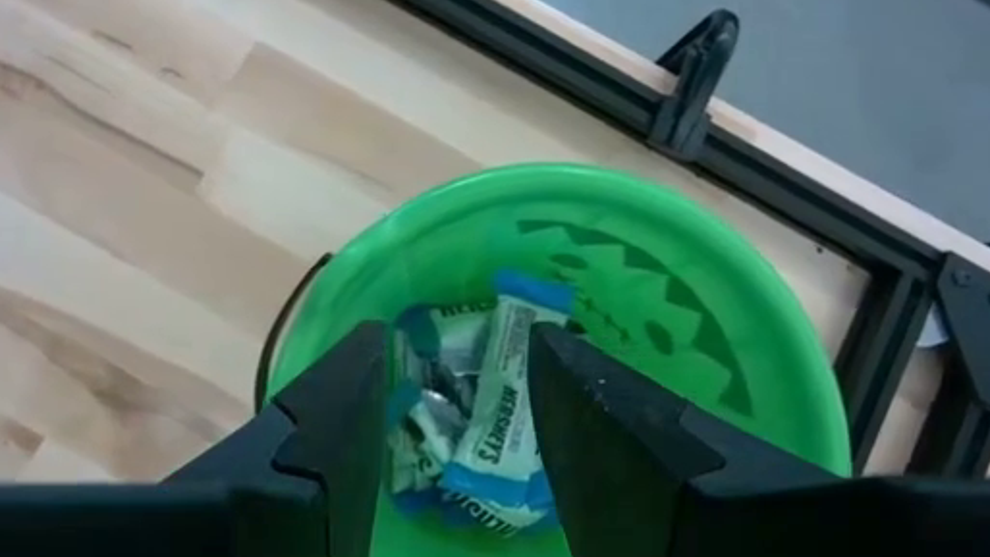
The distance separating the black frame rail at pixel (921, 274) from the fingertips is twelve inches.
